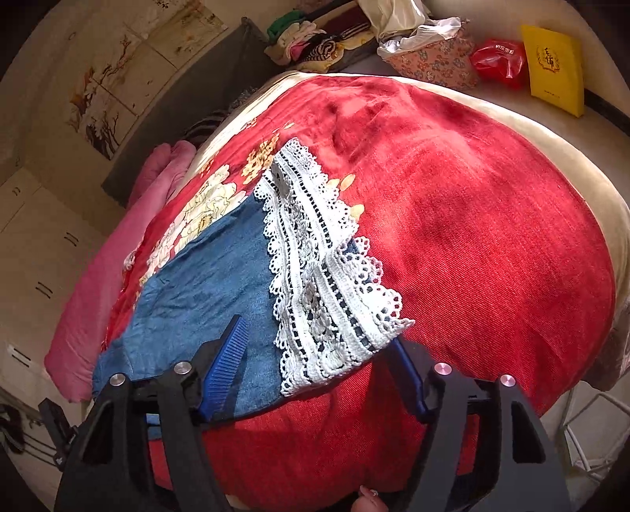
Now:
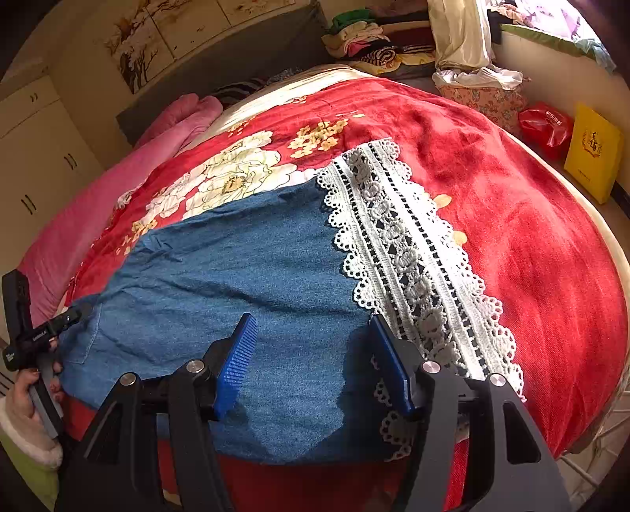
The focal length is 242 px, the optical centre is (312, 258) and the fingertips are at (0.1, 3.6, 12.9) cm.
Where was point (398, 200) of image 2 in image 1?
[303, 198]
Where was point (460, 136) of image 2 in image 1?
[366, 111]
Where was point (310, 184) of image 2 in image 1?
[251, 199]
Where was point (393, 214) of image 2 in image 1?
[301, 212]
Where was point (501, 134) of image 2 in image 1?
[411, 90]
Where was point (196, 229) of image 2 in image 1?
[183, 262]
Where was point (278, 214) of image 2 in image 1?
[233, 231]
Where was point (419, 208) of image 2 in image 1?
[321, 199]
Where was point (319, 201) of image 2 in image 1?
[260, 210]
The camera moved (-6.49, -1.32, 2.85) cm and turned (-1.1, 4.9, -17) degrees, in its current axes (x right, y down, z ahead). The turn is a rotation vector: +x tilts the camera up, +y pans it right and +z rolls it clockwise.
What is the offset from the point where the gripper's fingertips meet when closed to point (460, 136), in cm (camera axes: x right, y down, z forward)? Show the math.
Same point in image 1: (366, 111)
Lens distortion: too large to triangulate
Depth by eye ≈ 18.1 cm
Right of the camera ≈ 14.3 cm
Down from the camera ≈ -11.9 cm
Offset = (right, down, depth) - fingertips = (14.3, -11.9, 18.1) - (0.1, 3.6, 12.9) = (14.2, -15.5, 5.2) cm
Between the fingers? no
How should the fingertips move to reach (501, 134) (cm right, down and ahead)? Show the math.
Same point in image 1: (411, 90)
Lens distortion: too large to triangulate
Depth by eye ≈ 16.8 cm
Right of the camera ≈ 19.7 cm
Down from the camera ≈ -12.9 cm
Offset = (right, down, depth) - fingertips = (19.7, -12.9, 16.8) - (0.1, 3.6, 12.9) = (19.6, -16.5, 3.9) cm
Between the fingers? no
